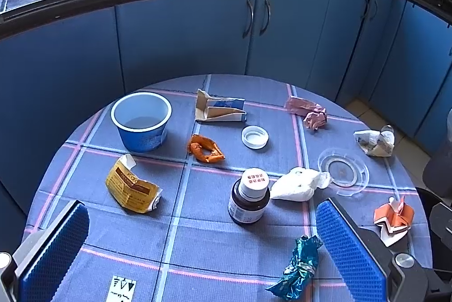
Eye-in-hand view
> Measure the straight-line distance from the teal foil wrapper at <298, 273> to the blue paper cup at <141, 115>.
31cm
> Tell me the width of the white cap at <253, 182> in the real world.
3cm
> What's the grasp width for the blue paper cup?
8cm
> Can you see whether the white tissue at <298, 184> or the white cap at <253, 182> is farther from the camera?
the white tissue
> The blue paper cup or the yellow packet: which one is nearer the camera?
the yellow packet
